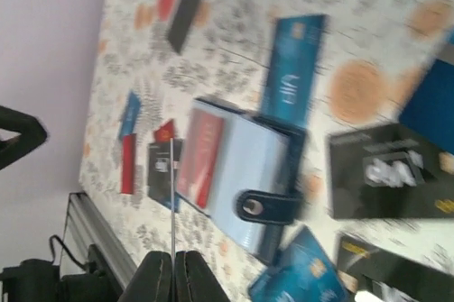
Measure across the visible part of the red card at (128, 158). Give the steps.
Actual span ≈ 8.5 cm
Edge pixels: (128, 193), (129, 134)
Span in the image = √((129 - 128)² + (193 - 134)²) = 59 px
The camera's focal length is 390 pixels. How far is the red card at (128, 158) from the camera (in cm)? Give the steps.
Depth = focal length × actual span / span in the image = 390 × 8.5 / 59 = 56.2 cm
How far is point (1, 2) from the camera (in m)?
0.71
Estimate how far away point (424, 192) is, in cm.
19.3
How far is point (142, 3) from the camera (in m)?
0.57
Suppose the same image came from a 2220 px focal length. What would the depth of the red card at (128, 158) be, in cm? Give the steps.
Depth = focal length × actual span / span in the image = 2220 × 8.5 / 59 = 319.8 cm
